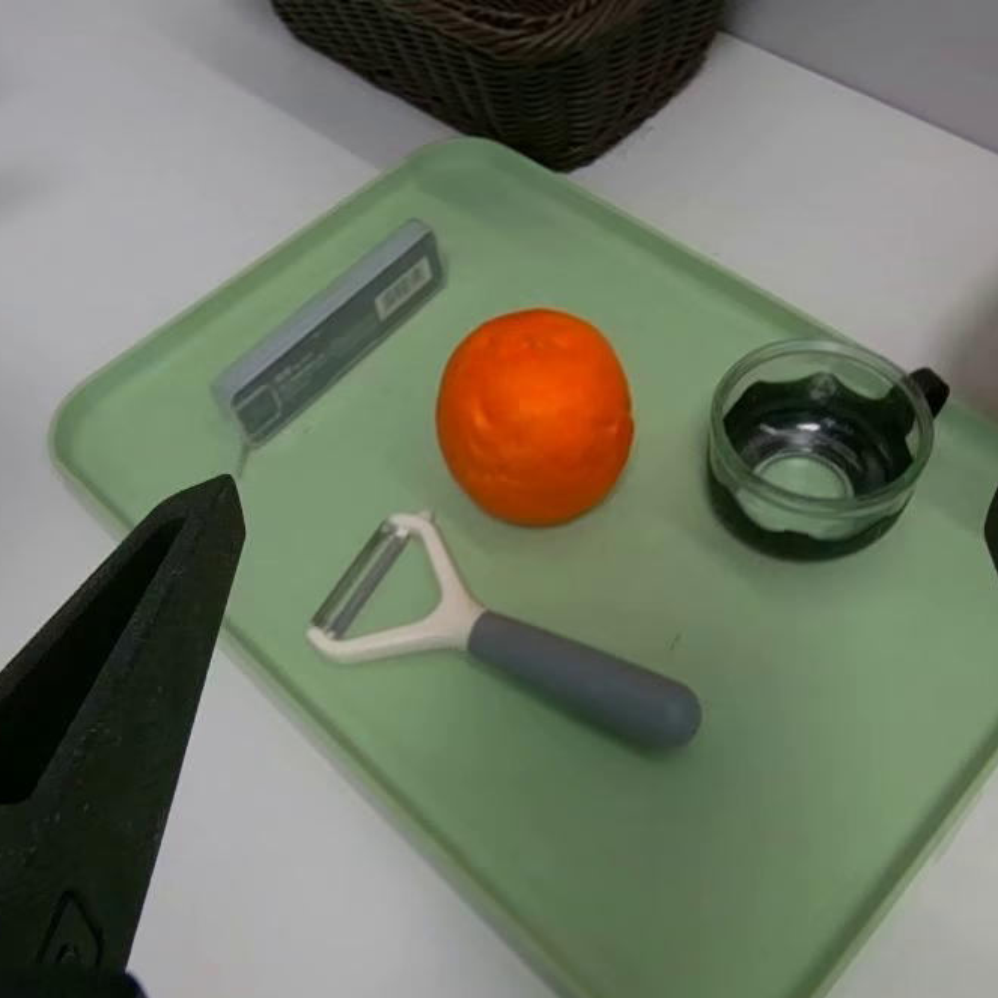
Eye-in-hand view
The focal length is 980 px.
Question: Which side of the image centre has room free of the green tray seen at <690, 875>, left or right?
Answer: Left.

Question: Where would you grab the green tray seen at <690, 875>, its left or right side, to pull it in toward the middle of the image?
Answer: Left.

